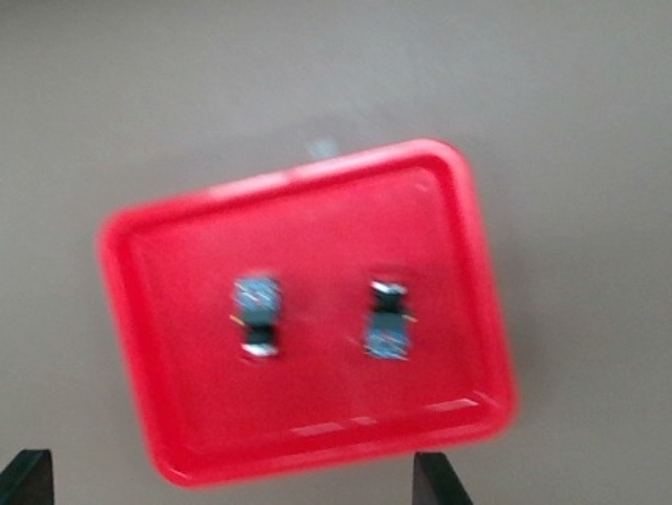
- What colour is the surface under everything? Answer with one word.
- Grey
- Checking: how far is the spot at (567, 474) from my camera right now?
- 59 cm from the camera.
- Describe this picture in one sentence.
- A red tray holding two small blue and black objects with white ends sits on a plain grey surface, with dark gripper tips at the bottom edge.
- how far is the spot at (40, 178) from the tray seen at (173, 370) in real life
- Around 23 cm, point to point.
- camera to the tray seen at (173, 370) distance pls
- Maybe 58 cm.
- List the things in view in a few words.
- Red tray, two small blue and black objects, gripper tips
